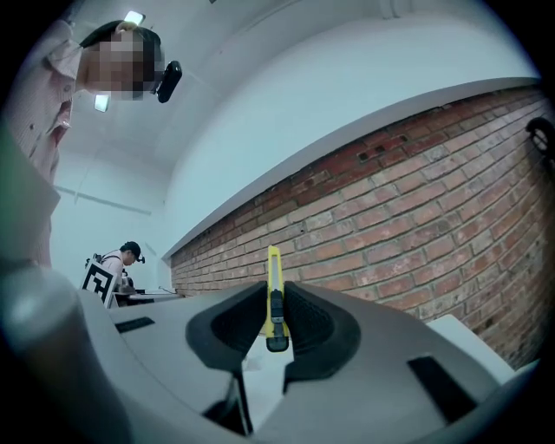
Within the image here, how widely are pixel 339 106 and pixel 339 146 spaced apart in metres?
0.158

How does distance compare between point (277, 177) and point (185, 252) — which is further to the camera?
point (185, 252)

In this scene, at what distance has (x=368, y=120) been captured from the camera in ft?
1.078

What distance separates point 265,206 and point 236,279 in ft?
1.437

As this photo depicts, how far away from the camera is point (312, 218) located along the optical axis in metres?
0.504

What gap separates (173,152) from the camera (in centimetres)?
179.3

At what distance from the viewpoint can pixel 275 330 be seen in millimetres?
85

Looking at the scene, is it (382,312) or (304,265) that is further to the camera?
(304,265)

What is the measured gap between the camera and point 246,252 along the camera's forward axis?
669 millimetres

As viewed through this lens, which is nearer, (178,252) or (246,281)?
(246,281)

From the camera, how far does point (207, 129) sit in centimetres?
123.3

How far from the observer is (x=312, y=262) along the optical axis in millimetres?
468

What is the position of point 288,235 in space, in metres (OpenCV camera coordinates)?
(0.038, 0.066, 0.550)

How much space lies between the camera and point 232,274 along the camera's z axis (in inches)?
27.56

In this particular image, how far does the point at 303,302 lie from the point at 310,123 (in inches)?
22.16

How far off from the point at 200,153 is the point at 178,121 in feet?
3.583

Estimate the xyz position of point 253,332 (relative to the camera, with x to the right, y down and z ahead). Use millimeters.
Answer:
(-21, 91, 85)

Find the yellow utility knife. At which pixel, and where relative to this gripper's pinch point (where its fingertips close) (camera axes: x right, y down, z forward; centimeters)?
[275,296], offset (0.4, 1.2, -0.4)
